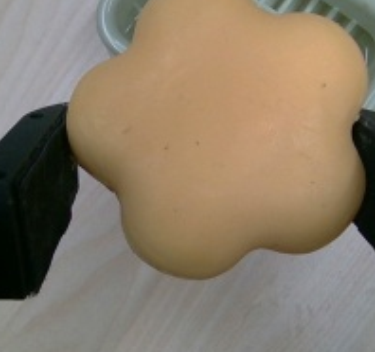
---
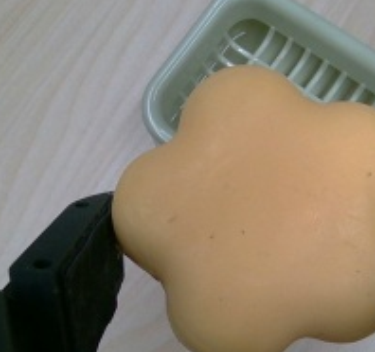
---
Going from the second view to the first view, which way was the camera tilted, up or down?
Down
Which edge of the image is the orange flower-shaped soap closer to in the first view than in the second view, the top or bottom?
Top
